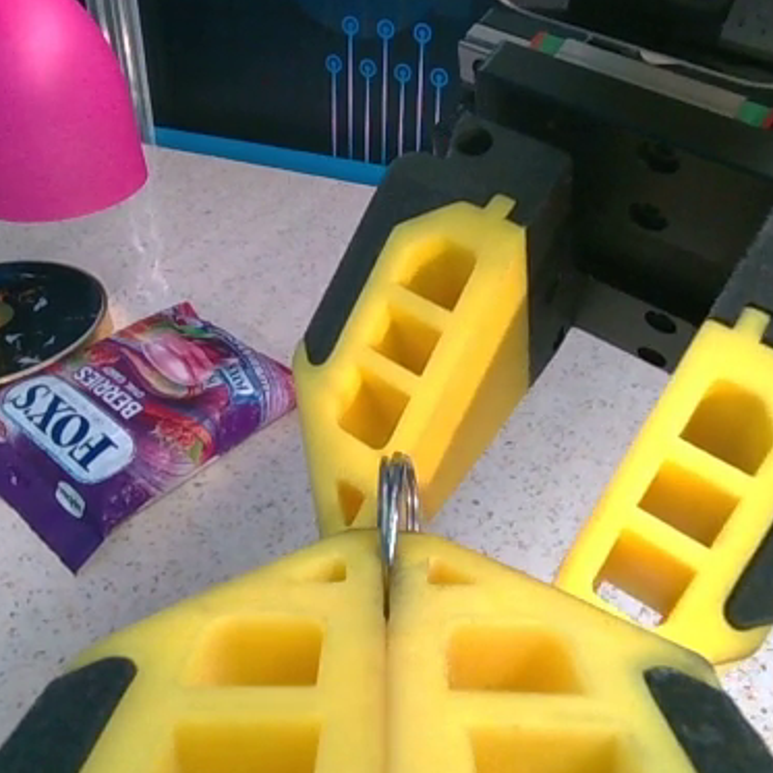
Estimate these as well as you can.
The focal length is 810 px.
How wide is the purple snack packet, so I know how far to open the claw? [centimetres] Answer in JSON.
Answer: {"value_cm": 15.1}
